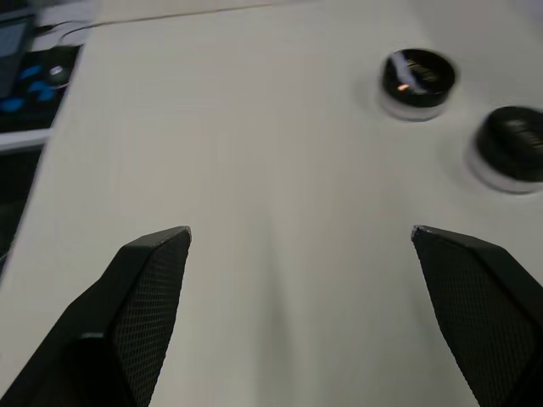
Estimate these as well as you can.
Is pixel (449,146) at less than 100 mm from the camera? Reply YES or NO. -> NO
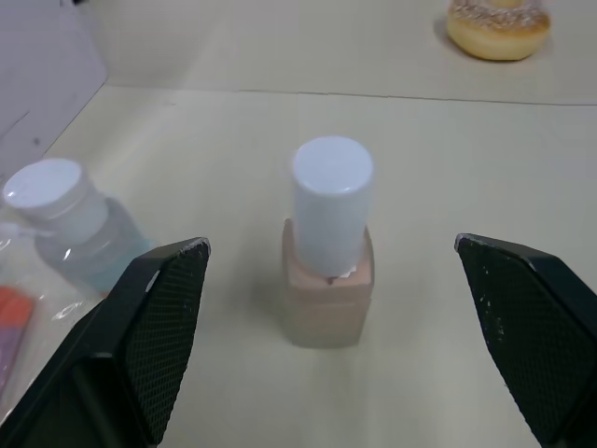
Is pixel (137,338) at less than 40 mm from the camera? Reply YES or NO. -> NO
